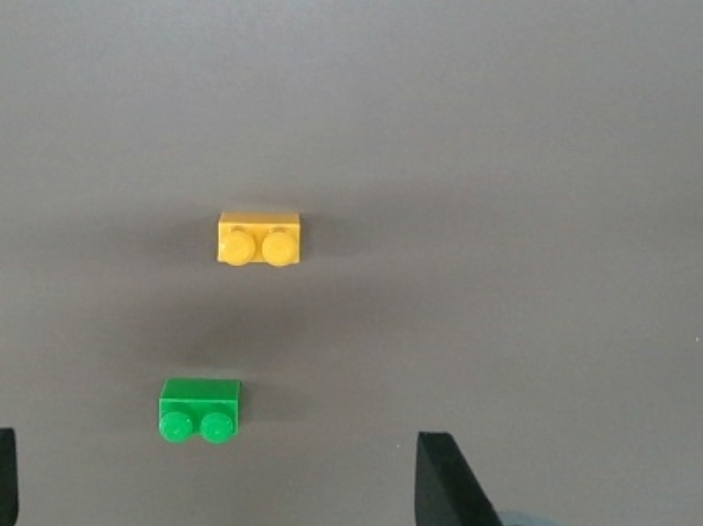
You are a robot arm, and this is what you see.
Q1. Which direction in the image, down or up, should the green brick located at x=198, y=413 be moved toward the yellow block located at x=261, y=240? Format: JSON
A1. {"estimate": "up"}

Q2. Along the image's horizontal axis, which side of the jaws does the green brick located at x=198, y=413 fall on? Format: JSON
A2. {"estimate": "left"}

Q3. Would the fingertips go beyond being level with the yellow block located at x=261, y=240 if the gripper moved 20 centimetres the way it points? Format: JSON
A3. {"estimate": false}

